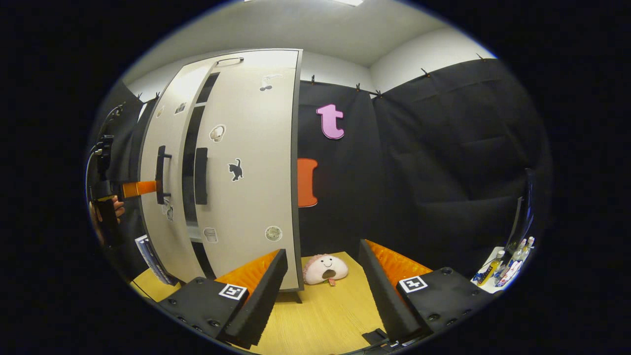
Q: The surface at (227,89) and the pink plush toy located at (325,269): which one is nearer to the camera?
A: the surface at (227,89)
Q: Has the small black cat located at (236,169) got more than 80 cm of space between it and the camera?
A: no
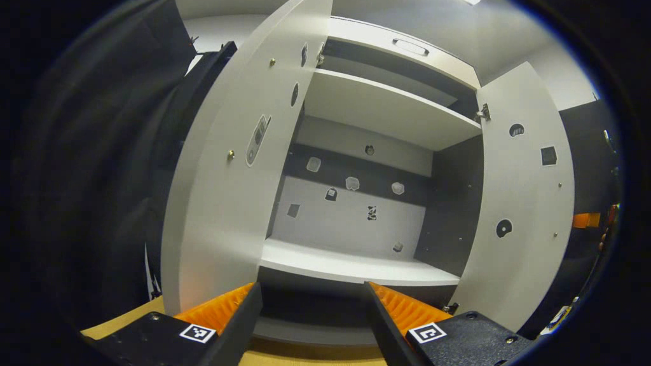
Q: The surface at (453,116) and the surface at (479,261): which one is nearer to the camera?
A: the surface at (479,261)
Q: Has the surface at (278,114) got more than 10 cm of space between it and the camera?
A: yes
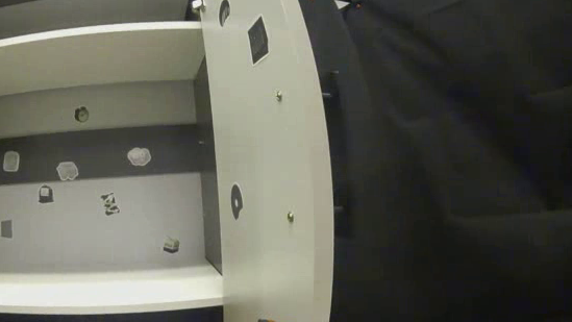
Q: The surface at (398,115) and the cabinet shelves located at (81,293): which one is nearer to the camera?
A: the cabinet shelves located at (81,293)
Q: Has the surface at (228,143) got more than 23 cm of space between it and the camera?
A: yes
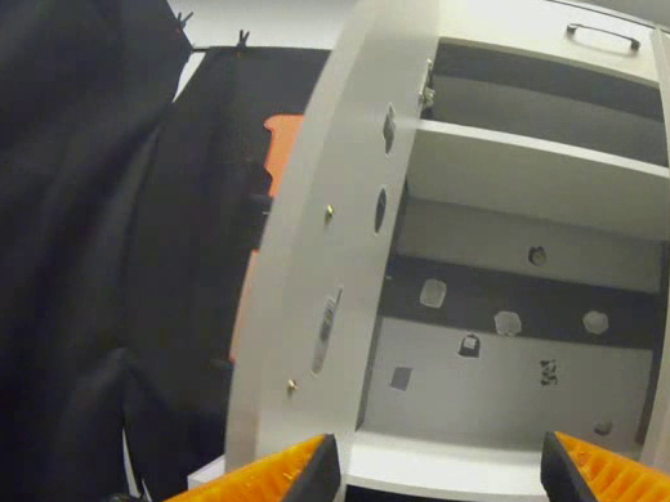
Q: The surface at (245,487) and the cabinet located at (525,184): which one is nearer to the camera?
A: the surface at (245,487)
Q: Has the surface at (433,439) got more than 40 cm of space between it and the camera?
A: yes
